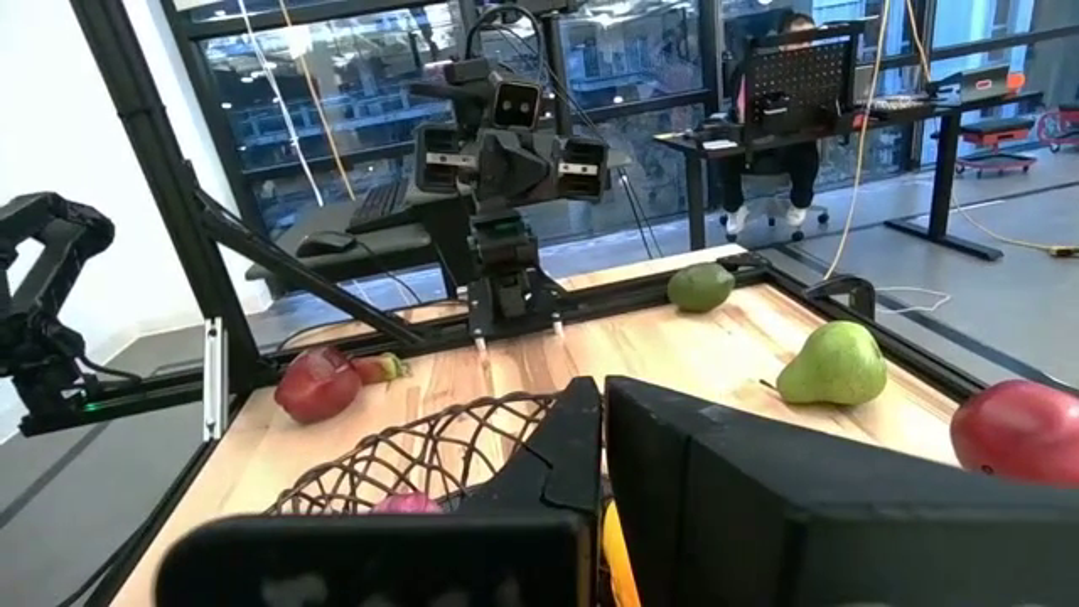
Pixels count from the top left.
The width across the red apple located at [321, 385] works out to 82 mm.
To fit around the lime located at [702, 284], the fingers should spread 76 mm.
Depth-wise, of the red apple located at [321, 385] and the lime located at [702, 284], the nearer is the red apple.
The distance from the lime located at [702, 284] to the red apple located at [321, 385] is 471 mm.
